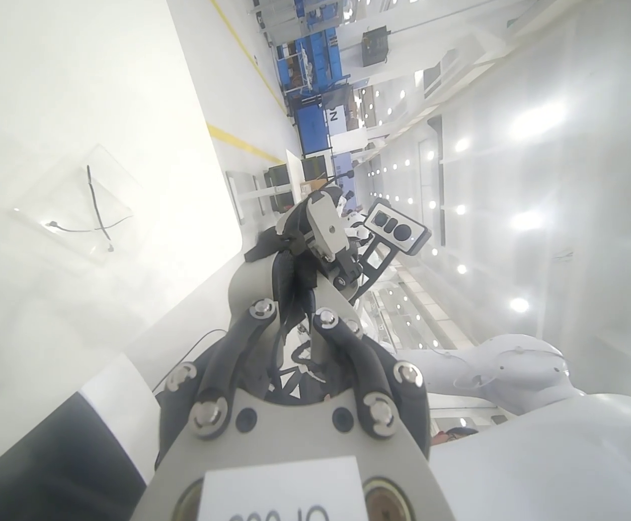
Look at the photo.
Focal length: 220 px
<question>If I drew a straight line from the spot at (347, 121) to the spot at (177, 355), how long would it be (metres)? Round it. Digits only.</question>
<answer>6.3</answer>
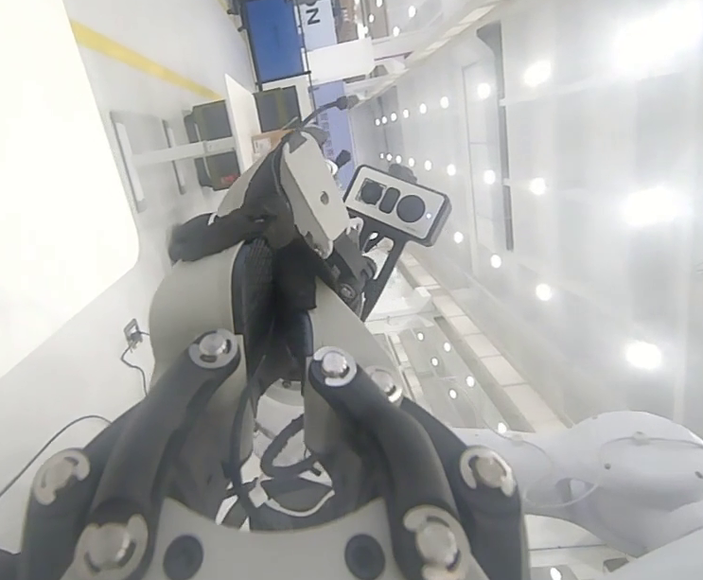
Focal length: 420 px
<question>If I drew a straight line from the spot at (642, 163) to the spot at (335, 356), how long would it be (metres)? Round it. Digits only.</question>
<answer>5.2</answer>
